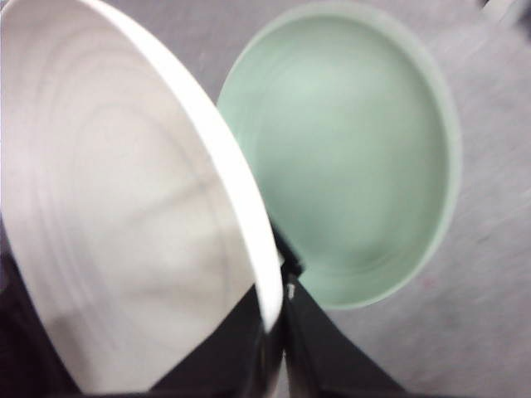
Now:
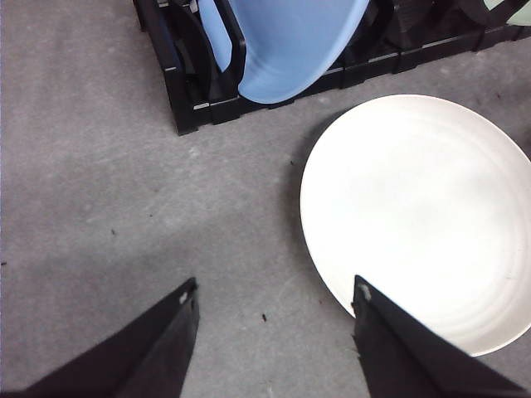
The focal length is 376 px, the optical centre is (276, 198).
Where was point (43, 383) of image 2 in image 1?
on the gripper
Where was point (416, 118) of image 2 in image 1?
out of view
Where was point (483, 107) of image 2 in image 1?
out of view
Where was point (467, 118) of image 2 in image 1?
out of view
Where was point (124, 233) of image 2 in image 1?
out of view
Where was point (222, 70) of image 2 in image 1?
out of view
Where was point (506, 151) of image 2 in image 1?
out of view
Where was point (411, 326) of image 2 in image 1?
on the gripper
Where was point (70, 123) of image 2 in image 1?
out of view
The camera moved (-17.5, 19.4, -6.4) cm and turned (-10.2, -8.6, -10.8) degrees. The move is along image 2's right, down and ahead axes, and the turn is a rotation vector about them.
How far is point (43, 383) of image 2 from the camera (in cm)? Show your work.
Match in image 1: it moves with the camera, so can't triangulate
Estimated depth: about 7.0 cm
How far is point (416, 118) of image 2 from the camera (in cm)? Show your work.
Match in image 1: out of view, so can't triangulate
Estimated depth: about 32.7 cm
